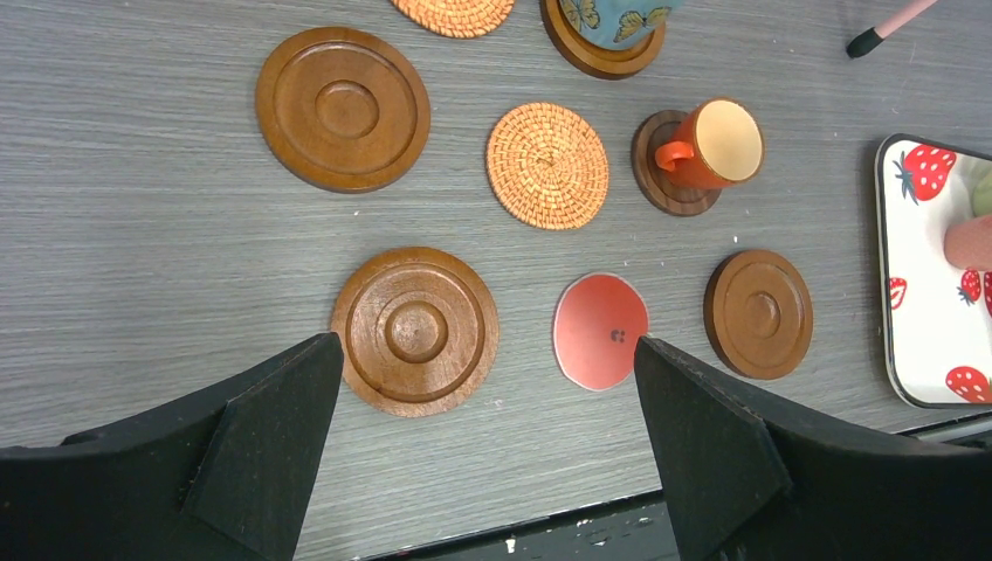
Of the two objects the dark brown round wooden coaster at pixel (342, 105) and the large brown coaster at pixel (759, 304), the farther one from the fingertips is the large brown coaster.
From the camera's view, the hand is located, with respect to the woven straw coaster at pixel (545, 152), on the left.
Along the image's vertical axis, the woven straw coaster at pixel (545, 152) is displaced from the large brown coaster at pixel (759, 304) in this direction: up.
